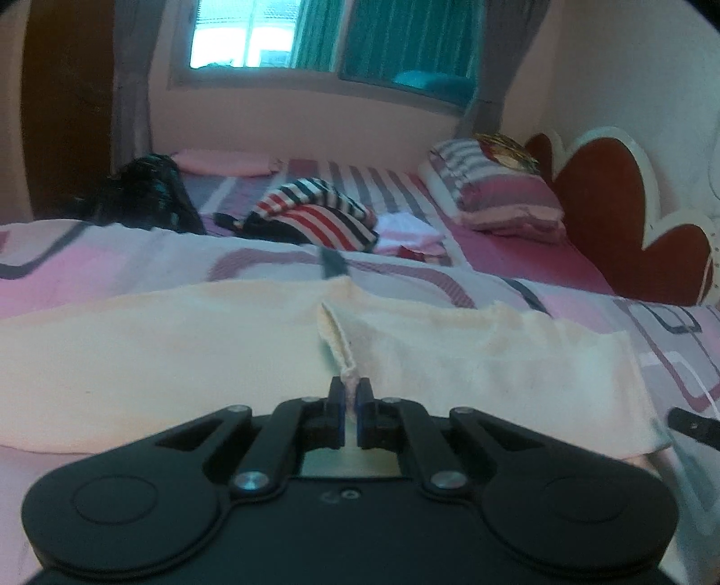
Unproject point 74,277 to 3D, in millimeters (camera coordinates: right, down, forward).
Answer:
(-268, -26, 240)

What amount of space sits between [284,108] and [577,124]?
153.1cm

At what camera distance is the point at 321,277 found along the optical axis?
0.312 m

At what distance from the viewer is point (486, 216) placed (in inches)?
47.00

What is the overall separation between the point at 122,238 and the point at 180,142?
1.544 metres

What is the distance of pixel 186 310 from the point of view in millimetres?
240

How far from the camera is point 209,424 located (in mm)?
86

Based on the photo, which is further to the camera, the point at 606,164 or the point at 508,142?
the point at 508,142

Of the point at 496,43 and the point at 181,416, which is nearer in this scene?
the point at 181,416

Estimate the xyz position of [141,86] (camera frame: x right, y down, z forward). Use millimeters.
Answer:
(-1070, -1104, 1177)

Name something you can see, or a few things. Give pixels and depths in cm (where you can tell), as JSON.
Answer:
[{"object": "window", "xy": [243, 35]}, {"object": "pillow", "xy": [495, 189], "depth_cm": 116.8}, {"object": "cream cloth", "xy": [189, 355], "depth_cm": 20.7}, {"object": "quilt", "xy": [134, 256], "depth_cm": 28.5}]

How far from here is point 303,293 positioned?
28.0 centimetres

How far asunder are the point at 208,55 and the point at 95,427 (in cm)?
199.6

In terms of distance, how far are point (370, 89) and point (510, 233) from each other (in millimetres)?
1027

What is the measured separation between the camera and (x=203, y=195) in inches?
43.83

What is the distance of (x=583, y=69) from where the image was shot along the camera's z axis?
3.712ft

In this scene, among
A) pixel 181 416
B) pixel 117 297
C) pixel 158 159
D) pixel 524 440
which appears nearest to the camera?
pixel 524 440

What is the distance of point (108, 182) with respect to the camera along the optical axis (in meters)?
0.604
